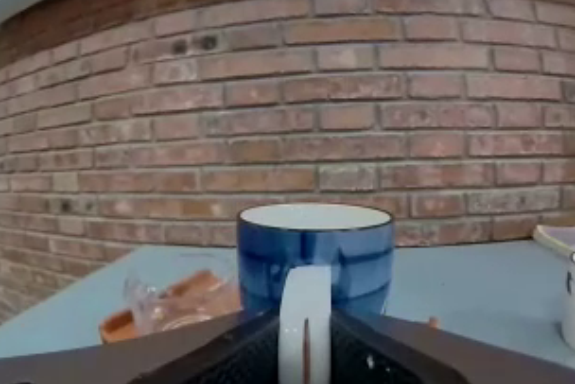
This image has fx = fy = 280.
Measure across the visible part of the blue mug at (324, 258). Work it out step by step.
True span: about 6.9 cm
Opposite edges: (237, 258), (392, 258)
Apparent span = 392 - 237 = 155 px
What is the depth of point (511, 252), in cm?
46.5
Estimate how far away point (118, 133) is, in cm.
59.5
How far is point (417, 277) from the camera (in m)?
0.43
